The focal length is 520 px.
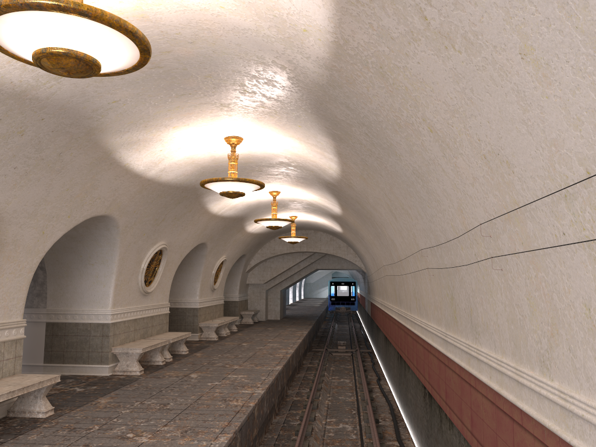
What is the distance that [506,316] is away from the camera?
3.55 metres

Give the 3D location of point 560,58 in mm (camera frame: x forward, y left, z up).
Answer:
(1861, -945, 595)

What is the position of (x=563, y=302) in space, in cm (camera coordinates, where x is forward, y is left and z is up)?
(257, -132, -39)

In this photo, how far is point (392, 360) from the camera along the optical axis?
13472 mm

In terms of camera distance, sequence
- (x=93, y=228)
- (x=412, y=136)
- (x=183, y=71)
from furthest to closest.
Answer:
(x=93, y=228)
(x=183, y=71)
(x=412, y=136)

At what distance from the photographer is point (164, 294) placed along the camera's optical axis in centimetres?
1275

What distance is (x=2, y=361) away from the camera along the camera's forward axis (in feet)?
22.0

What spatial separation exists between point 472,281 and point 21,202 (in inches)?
212

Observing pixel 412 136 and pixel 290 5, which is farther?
pixel 412 136

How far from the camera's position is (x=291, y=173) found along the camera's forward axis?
10.4 metres

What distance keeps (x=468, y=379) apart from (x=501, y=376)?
1.11m

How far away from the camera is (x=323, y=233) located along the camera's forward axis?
22.2 metres

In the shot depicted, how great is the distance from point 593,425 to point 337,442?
25.5 ft

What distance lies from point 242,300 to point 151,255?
11.6 m

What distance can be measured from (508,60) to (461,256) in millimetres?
2531

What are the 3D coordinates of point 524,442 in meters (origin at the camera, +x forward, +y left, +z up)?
(3.32, -1.45, -1.40)

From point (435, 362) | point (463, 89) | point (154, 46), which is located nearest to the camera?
point (463, 89)

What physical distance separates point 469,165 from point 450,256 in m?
1.79

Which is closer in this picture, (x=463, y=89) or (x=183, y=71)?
(x=463, y=89)

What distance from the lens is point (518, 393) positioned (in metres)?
3.36

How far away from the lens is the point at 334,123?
577cm

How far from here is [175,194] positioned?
10.2m

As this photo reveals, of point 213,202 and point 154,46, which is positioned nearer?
point 154,46
